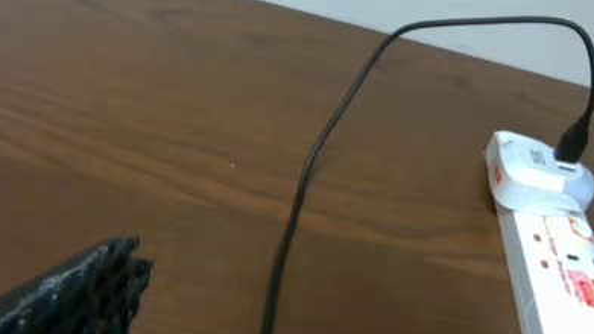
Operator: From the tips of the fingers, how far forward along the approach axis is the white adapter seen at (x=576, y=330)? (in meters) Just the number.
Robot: 0.120
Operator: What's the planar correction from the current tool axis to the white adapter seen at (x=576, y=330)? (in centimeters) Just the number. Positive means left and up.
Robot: (-11.2, -15.5)
